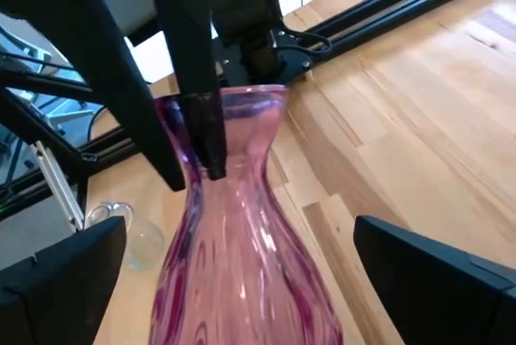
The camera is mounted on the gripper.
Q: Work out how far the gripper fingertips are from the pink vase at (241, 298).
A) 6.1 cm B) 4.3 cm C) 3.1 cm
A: C
